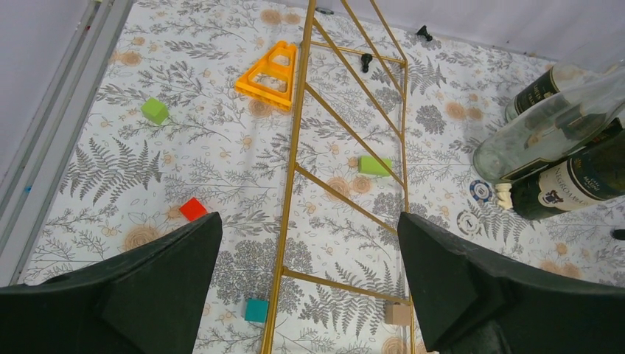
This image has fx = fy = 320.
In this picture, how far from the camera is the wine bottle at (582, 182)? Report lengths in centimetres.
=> 41.5
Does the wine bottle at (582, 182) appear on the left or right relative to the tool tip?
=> right
